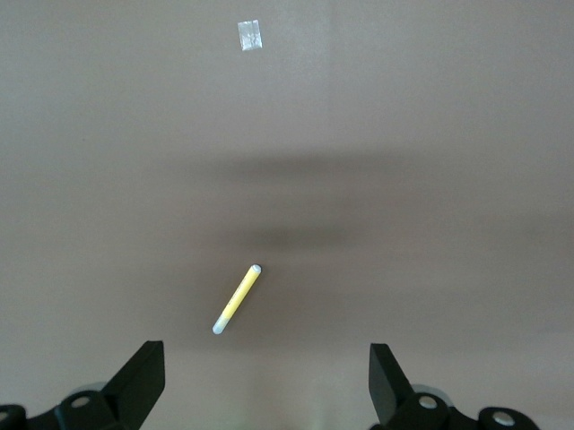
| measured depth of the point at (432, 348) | 53.4 cm. |
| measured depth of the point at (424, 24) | 38.4 cm. |
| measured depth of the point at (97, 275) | 51.8 cm. |
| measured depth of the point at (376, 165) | 44.2 cm. |
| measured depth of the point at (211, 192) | 46.5 cm. |
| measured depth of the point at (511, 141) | 42.3 cm. |
